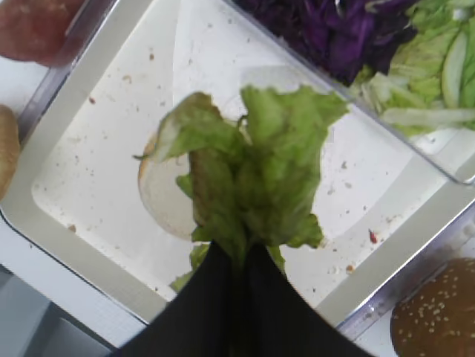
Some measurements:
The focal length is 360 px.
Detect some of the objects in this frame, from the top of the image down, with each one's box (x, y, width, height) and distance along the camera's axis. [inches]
shredded purple cabbage: [234, 0, 183, 85]; 8.7 in
white tray: [2, 0, 446, 324]; 11.0 in
clear plastic container: [224, 0, 251, 184]; 9.8 in
sesame burger bun: [0, 105, 20, 95]; 8.7 in
sesame burger bun: [138, 133, 58, 107]; 10.2 in
sesame burger bun: [390, 258, 85, 99]; 8.7 in

